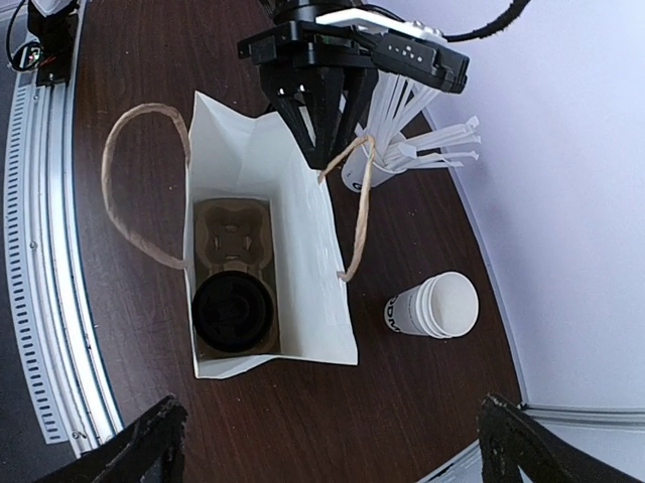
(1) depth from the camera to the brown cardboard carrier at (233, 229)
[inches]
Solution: Looks like 19.2 inches.
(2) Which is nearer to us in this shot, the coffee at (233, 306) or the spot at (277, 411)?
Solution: Looks like the coffee at (233, 306).
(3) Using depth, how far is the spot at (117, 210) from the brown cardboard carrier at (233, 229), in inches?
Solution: Estimated: 7.1 inches.
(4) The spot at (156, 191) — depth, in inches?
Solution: Around 18.3 inches.
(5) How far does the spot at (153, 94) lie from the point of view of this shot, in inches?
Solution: Roughly 19.7 inches.
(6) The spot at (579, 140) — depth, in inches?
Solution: Roughly 17.7 inches.
